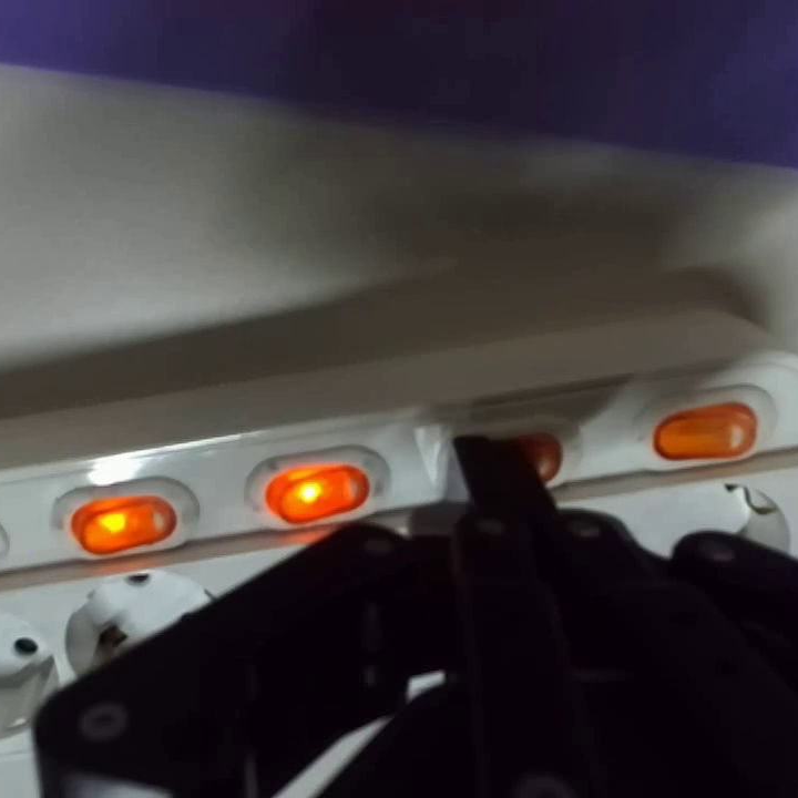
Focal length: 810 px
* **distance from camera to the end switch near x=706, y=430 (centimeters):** 17.4
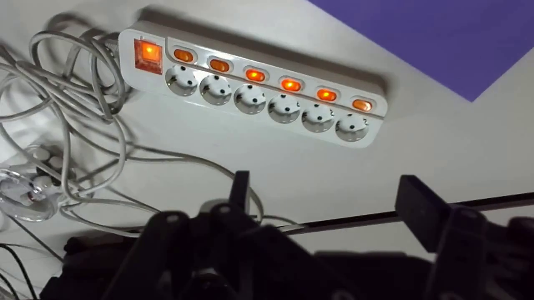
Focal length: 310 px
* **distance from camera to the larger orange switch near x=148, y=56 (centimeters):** 34.2
